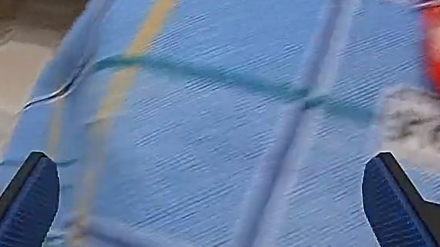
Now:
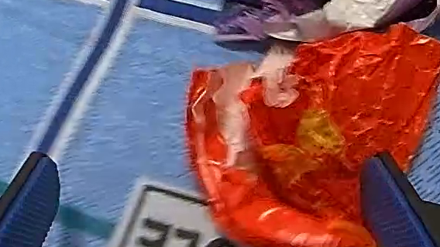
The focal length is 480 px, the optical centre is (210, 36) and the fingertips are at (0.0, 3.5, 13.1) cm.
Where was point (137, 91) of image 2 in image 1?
[374, 33]
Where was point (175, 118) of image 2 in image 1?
[406, 49]
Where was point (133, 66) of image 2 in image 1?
[366, 18]
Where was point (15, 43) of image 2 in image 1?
[267, 0]
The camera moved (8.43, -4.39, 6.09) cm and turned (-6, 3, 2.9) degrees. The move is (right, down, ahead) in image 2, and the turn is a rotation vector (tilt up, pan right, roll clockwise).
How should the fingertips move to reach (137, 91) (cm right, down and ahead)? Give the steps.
Same point in image 1: (374, 33)
Lens distortion: small
With the camera's turn undone = (374, 33) rotated by (6, -3, -2.9) degrees = (346, -25)
Shift in x = 346 - 137 = 209 px
Pixels from centre = 346 - 210 = 136 px
Depth = (focal length * move right - pixels from centre * move ahead) / shift = (480 * 8.43 - 136 * 6.09) / 209 = (4046.4 - 828.24) / 209 = 3218.16 / 209 = 15.4 cm
Right of the camera = (x - centre x) * depth / focal length = (137 - 210) * 15.4 / 480 = -2.3 cm
Down from the camera = (y - centre y) * depth / focal length = (91 - 36) * 15.4 / 480 = 1.8 cm
From the fingertips = (right, down, depth) - fingertips = (-2.3, 1.8, 15.4) - (0.0, 3.5, 13.1) = (-2.3, -1.7, 2.3) cm
Is that point where the fingertips would close? no
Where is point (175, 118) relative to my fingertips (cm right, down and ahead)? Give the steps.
Same point in image 1: (406, 49)
Lens distortion: too large to triangulate
Depth ≈ 14.2 cm
Right of the camera = (x - centre x) * depth / focal length = (175 - 210) * 14.2 / 480 = -1.0 cm
Down from the camera = (y - centre y) * depth / focal length = (118 - 36) * 14.2 / 480 = 2.4 cm
From the fingertips = (right, down, depth) - fingertips = (-1.0, 2.4, 14.2) - (0.0, 3.5, 13.1) = (-1.0, -1.1, 1.1) cm
Is that point where the fingertips would close? maybe
